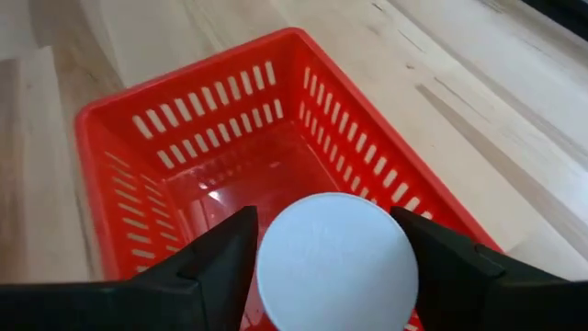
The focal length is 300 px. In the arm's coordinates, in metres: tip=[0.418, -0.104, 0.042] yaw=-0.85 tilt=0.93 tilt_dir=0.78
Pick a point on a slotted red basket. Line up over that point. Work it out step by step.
Slotted red basket: pixel (254, 129)
Where the gripper would land: (328, 217)
Offset right in the picture ≈ -0.041 m
Offset up in the picture ≈ 0.072 m
Picture right, in the arm's axes = (cos(yaw), sin(yaw)) = (cos(-0.85), sin(-0.85)) = (0.660, -0.751)
Picture up, in the arm's axes = (-sin(yaw), cos(yaw)) = (0.751, 0.660)
Move = offset right × picture right + offset up × picture up = -0.041 × (0.660, -0.751) + 0.072 × (0.751, 0.660) = (0.027, 0.078) m
Target = tip + move = (0.418, -0.104) + (0.027, 0.078) = (0.445, -0.026) m
Length of the move = √(0.027² + 0.078²) = 0.083 m
Already lined up (within 0.02 m)? 0.083 ≥ 0.02, so no
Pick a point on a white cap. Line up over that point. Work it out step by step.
White cap: pixel (337, 275)
Where the gripper would land: (328, 217)
Offset right in the picture ≈ 0.002 m
Offset up in the picture ≈ -0.025 m
Picture right, in the arm's axes = (cos(yaw), sin(yaw)) = (cos(-0.85), sin(-0.85)) = (0.660, -0.751)
Picture up, in the arm's axes = (-sin(yaw), cos(yaw)) = (0.751, 0.660)
Move = offset right × picture right + offset up × picture up = 0.002 × (0.660, -0.751) + (-0.025) × (0.751, 0.660) = (-0.017, -0.018) m
Target = tip + move = (0.418, -0.104) + (-0.017, -0.018) = (0.401, -0.122) m
Length of the move = √((-0.017)² + (-0.018)²) = 0.025 m
Already lined up (within 0.02 m)? 0.025 ≥ 0.02, so no
